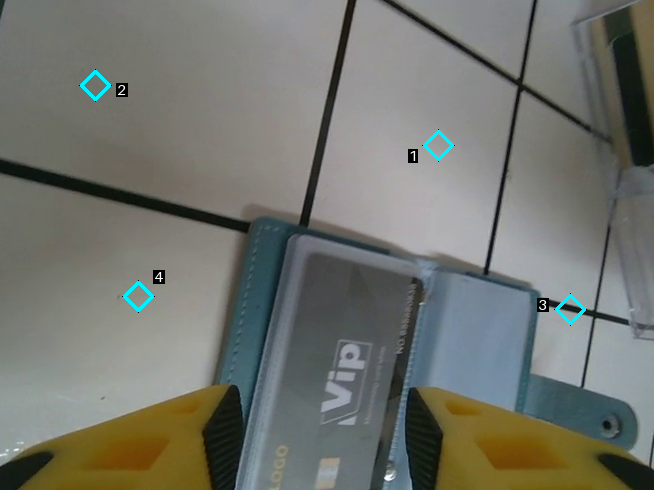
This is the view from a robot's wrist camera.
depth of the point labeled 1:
18.8 cm
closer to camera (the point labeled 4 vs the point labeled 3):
the point labeled 4
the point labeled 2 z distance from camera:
12.1 cm
